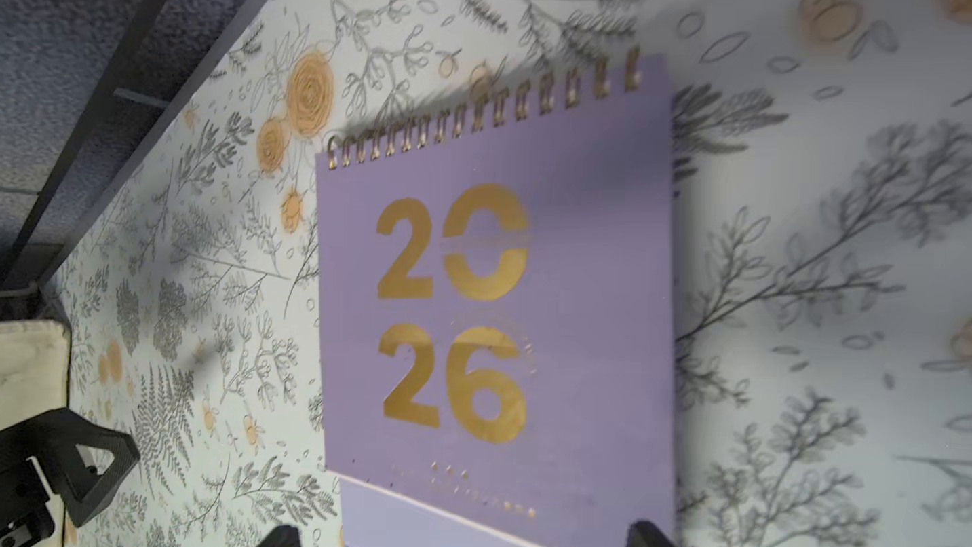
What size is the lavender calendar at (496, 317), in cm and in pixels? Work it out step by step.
Physical size ≈ 13.8 cm
Edge pixels: (493, 92), (499, 530)
Apparent size = √((499 - 493)² + (530 - 92)²) = 438 px
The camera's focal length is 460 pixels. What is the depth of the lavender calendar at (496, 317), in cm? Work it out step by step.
Distance from the camera = focal length × physical size / apparent size = 460 × 13.8 / 438 = 14.5 cm
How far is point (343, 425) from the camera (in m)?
0.202
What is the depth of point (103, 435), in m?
0.256
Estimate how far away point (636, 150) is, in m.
0.120
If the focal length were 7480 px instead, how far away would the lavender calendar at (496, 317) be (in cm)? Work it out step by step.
Distance from the camera = focal length × physical size / apparent size = 7480 × 13.8 / 438 = 235.7 cm
